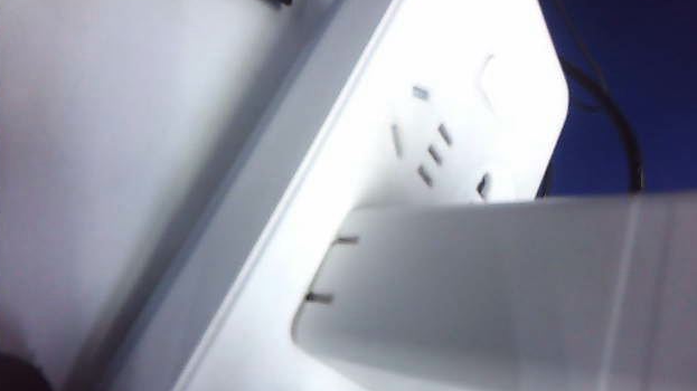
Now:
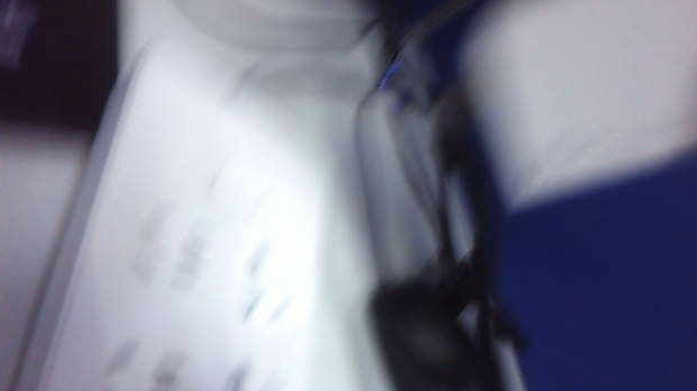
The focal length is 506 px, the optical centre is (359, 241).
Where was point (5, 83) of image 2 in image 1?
out of view
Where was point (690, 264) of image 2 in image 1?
out of view
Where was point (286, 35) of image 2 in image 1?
out of view
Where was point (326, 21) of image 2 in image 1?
out of view
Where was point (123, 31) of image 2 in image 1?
out of view
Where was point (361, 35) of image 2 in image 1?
out of view
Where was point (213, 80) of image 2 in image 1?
out of view
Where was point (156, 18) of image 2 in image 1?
out of view
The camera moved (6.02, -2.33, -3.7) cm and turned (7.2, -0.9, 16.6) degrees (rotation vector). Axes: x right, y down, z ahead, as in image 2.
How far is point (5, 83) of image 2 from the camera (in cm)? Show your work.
Same point in image 1: out of view, so can't triangulate
Estimated depth ≈ 16.9 cm
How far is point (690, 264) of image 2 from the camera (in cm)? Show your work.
Same point in image 1: out of view, so can't triangulate
Estimated depth ≈ 36.4 cm
